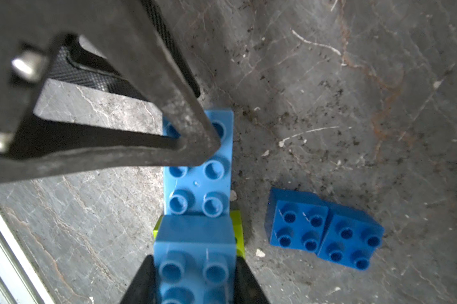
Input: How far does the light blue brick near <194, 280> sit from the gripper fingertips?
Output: 0.012 metres.
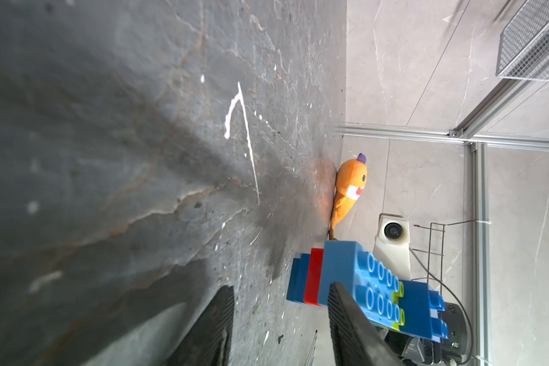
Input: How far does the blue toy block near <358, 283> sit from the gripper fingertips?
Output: 0.064 metres.
